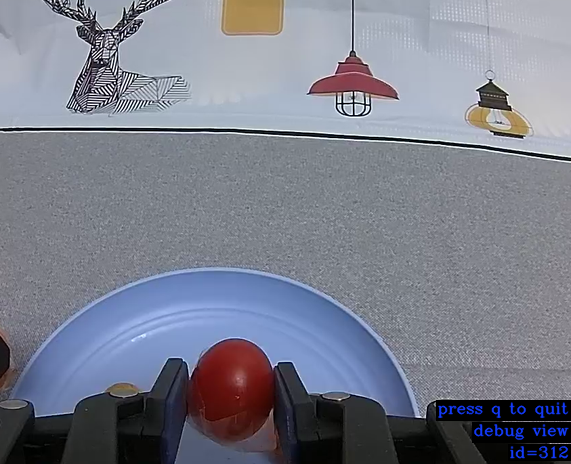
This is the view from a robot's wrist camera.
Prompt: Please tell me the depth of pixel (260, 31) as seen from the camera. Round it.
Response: 47 centimeters.

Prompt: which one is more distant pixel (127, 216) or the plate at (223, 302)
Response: Pixel (127, 216).

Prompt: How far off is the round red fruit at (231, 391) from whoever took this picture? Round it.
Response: 13 centimeters.

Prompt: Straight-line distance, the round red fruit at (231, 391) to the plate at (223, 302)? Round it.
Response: 15 centimeters.

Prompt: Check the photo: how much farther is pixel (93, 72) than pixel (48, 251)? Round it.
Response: 15 centimeters.

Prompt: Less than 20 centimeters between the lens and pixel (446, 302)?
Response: No.

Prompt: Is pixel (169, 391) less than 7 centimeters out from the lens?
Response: No.

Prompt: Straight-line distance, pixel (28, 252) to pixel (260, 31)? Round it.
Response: 30 centimeters.

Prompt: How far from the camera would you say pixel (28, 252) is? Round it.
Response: 32 centimeters.

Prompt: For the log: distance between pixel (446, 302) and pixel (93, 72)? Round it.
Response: 40 centimeters.

